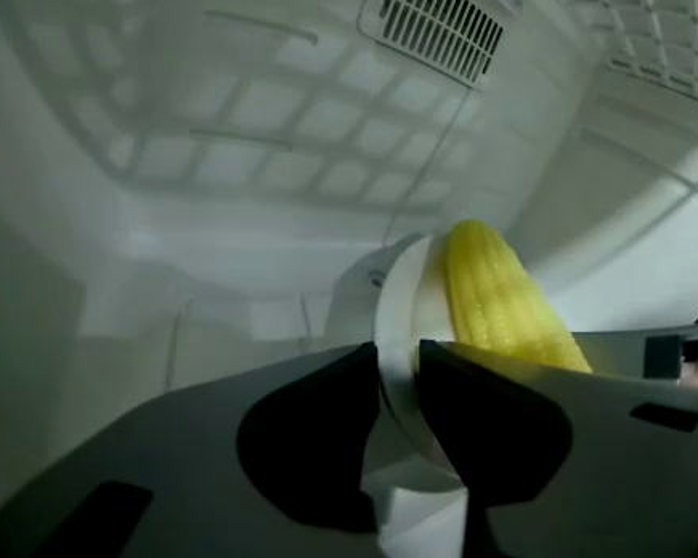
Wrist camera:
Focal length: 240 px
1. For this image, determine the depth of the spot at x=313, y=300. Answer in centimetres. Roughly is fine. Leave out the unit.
15
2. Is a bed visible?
No
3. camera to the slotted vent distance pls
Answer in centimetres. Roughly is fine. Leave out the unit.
8
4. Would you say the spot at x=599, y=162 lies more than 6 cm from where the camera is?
Yes
